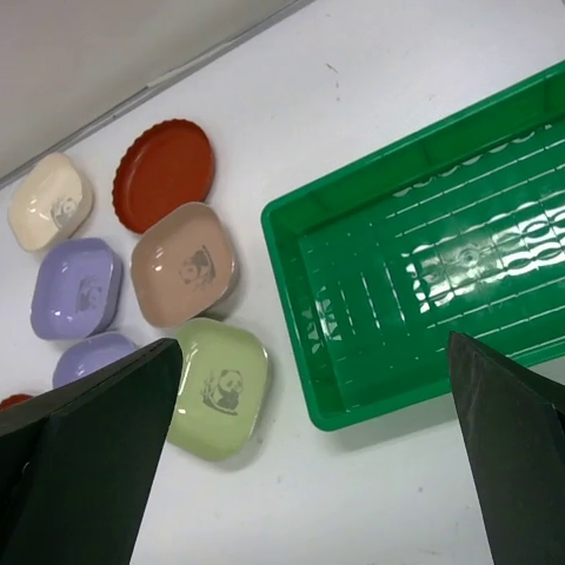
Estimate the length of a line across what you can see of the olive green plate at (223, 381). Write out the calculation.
True span: about 15.0 cm
Edges: (214, 461), (225, 323)
Span in pixels = sqrt((225 - 214)^2 + (461 - 323)^2) = 138 px
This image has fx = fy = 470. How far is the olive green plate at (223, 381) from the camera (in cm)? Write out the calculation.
Depth = focal length * true span / span in pixels = 470 * 15.0 / 138 = 51.1 cm
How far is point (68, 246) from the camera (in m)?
0.66
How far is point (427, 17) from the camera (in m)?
0.56
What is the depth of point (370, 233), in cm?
51.3
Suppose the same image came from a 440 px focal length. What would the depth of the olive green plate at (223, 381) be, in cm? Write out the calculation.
Depth = focal length * true span / span in pixels = 440 * 15.0 / 138 = 47.8 cm
